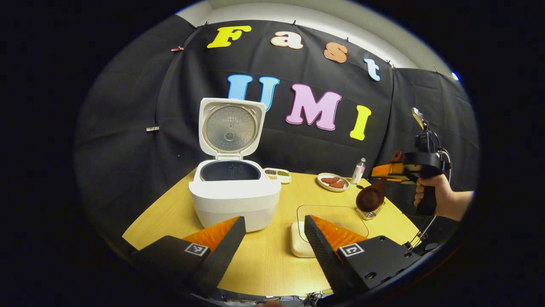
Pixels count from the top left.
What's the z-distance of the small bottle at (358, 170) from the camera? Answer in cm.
75
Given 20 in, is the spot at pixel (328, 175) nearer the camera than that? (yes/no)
no
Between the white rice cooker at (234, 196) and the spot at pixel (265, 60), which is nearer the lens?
white rice cooker at (234, 196)
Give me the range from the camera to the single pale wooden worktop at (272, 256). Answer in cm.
28
